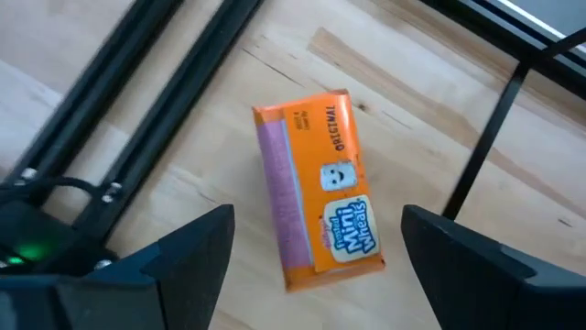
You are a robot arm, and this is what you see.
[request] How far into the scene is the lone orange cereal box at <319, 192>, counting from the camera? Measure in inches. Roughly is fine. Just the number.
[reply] 4
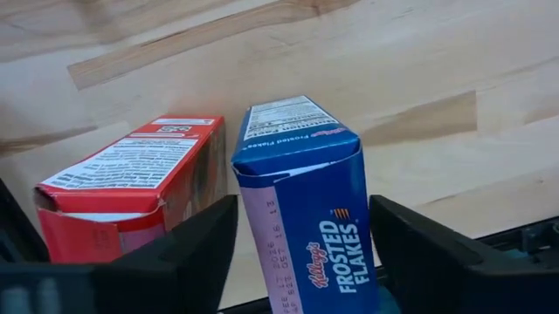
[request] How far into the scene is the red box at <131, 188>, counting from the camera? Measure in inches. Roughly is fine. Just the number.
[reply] 4
